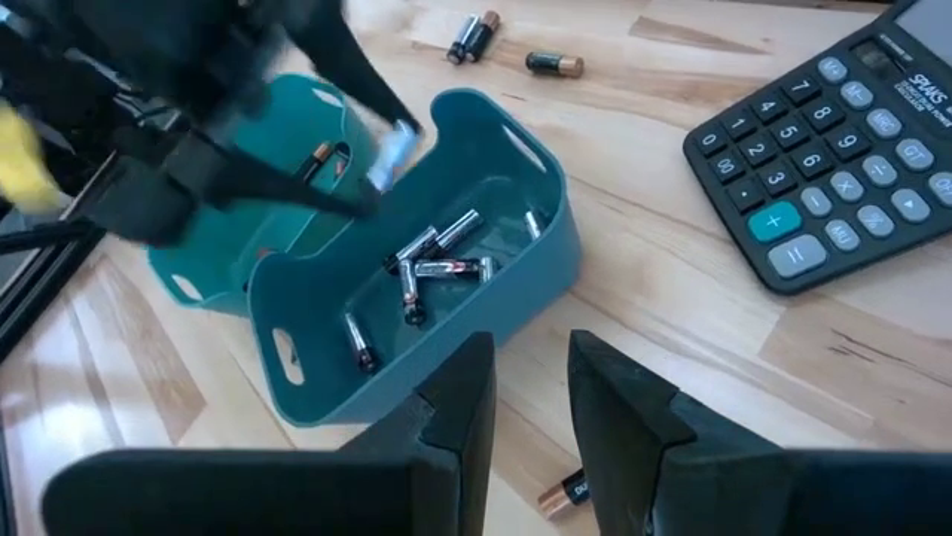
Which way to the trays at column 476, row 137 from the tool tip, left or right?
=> left
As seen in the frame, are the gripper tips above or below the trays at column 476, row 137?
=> below
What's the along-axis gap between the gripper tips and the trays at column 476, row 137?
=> 9.7 inches
